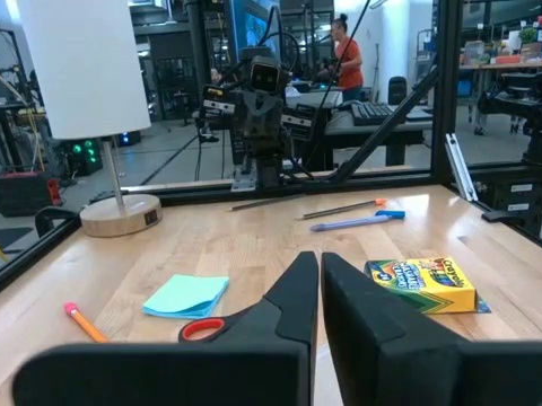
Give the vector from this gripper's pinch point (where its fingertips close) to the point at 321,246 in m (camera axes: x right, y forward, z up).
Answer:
(0.059, 0.424, -0.044)

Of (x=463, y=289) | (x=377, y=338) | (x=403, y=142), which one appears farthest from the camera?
(x=403, y=142)

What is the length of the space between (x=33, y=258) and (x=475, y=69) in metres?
5.582

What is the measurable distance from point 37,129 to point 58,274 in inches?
166.24

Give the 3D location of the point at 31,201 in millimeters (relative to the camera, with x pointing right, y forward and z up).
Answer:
(-2232, 3477, 14)

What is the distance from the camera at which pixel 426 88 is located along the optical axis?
694mm

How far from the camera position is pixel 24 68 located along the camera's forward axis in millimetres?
4384

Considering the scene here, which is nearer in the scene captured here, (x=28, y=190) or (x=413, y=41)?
(x=28, y=190)

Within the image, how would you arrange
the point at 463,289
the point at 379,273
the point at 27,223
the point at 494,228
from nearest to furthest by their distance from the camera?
the point at 463,289 < the point at 379,273 < the point at 494,228 < the point at 27,223

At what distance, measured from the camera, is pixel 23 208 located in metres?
3.503

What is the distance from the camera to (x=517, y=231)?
521mm

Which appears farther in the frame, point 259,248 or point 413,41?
point 413,41

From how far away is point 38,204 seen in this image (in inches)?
137.12

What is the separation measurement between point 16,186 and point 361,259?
3839 millimetres

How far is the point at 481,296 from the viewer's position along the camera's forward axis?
15.16 inches

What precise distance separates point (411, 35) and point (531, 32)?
1479 millimetres

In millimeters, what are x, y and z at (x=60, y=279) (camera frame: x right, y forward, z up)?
(-288, 509, -105)

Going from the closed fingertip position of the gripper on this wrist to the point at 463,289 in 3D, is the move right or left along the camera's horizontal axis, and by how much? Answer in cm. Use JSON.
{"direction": "right", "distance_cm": 17.7}

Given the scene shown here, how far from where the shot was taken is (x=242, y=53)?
25.06 inches

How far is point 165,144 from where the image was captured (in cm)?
502.8

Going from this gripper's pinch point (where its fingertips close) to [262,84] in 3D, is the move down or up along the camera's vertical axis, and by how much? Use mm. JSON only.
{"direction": "up", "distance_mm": 211}

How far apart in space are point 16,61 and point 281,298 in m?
5.510

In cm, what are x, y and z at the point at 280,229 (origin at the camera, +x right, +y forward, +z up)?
(1.7, 60.4, -4.4)

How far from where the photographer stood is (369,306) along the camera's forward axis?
7.0 cm

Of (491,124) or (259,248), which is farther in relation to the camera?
(491,124)

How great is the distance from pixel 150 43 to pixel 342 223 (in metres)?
4.567

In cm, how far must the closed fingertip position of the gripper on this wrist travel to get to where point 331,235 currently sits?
46.7
